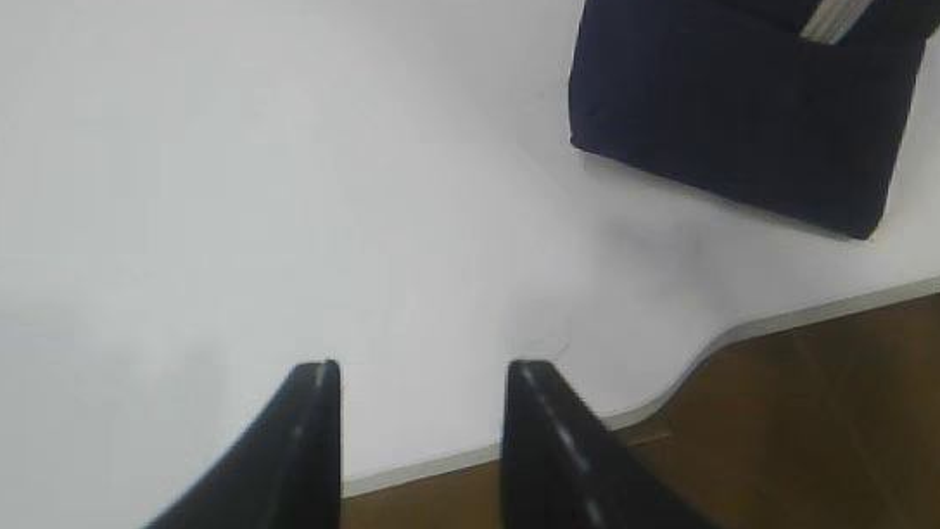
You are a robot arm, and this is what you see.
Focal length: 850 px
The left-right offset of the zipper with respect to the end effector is 156 mm right.
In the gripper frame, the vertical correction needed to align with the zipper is 28 mm up.
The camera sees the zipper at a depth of 313 mm.
